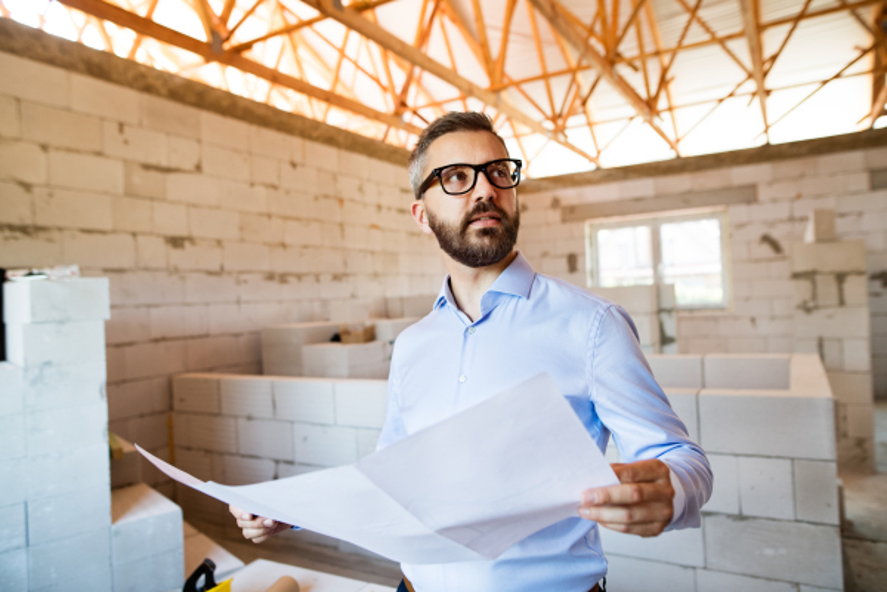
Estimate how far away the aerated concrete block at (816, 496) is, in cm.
237.7
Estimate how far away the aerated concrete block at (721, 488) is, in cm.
255.3
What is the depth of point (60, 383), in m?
2.43
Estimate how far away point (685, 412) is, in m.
2.64
